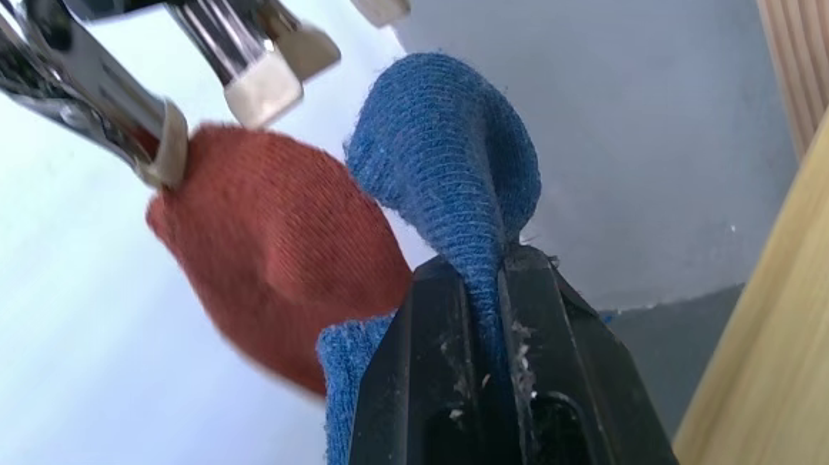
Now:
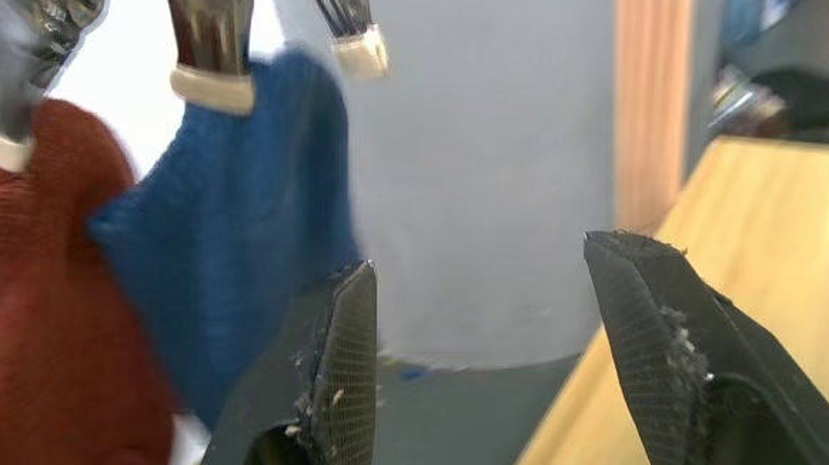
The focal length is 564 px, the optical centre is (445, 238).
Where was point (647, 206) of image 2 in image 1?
[814, 72]
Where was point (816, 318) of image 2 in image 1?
out of view
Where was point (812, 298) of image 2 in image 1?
out of view
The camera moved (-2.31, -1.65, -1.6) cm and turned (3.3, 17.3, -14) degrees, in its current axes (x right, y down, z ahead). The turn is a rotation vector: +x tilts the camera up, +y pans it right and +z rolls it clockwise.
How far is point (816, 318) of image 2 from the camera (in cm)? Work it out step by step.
In image 1: out of view, so can't triangulate
Depth ≈ 31.1 cm
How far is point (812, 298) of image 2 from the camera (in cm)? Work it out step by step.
In image 1: out of view, so can't triangulate
Depth ≈ 32.4 cm
